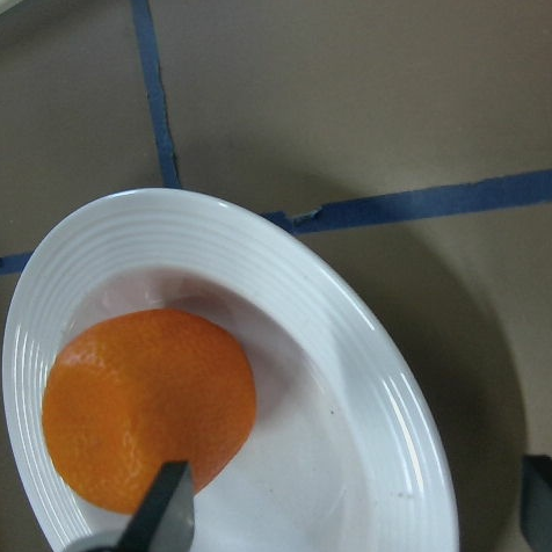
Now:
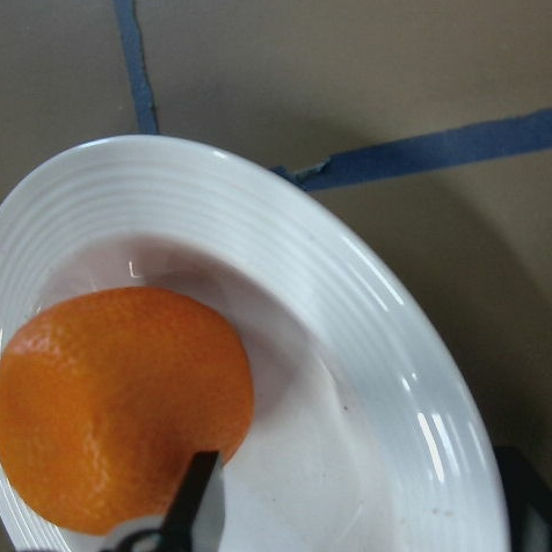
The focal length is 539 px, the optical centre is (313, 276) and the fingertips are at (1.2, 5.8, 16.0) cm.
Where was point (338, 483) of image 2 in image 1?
[325, 474]
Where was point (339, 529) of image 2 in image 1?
[325, 513]
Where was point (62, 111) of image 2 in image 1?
[94, 154]
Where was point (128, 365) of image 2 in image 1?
[158, 376]
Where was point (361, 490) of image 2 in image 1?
[343, 480]
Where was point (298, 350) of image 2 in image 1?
[294, 364]
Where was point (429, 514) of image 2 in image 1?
[396, 497]
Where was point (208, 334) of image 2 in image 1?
[220, 350]
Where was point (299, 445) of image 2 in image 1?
[293, 443]
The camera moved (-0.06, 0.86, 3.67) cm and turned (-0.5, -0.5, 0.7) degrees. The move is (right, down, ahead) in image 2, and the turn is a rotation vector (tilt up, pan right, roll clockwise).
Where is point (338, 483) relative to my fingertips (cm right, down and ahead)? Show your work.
Match in image 1: (325, 474)
Lens distortion: small
Without the rotation = (325, 474) rotated by (0.5, 0.5, -0.7) degrees = (332, 469)
Parallax in y = 469 - 483 = -14 px
Pixels from centre = 469 - 276 = 193 px
Depth = (focal length · move down - pixels from centre · move ahead) / parallax = (539 · 0.86 - 193 · 3.67) / (-14) = (463.54 - 708.31) / (-14) = -244.77 / (-14) = 17.5 cm
Right of the camera = (x - centre x) · depth / focal length = (338 - 313) · 17.5 / 539 = 0.8 cm
Down from the camera = (y - centre y) · depth / focal length = (483 - 276) · 17.5 / 539 = 6.7 cm
Offset = (right, down, depth) - fingertips = (0.8, 6.7, 17.5) - (1.2, 5.8, 16.0) = (-0.4, 0.9, 1.5) cm
Between the fingers? maybe
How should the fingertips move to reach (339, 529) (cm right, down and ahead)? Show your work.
Match in image 1: (325, 513)
Lens distortion: small
Without the rotation = (325, 513) rotated by (0.5, 0.5, -0.7) degrees = (333, 507)
Parallax in y = 507 - 529 = -22 px
Pixels from centre = 507 - 276 = 231 px
Depth = (focal length · move down - pixels from centre · move ahead) / parallax = (539 · 0.86 - 231 · 3.67) / (-22) = (463.54 - 847.77) / (-22) = -384.23 / (-22) = 17.5 cm
Right of the camera = (x - centre x) · depth / focal length = (339 - 313) · 17.5 / 539 = 0.8 cm
Down from the camera = (y - centre y) · depth / focal length = (529 - 276) · 17.5 / 539 = 8.2 cm
Offset = (right, down, depth) - fingertips = (0.8, 8.2, 17.5) - (1.2, 5.8, 16.0) = (-0.4, 2.4, 1.5) cm
Between the fingers? no
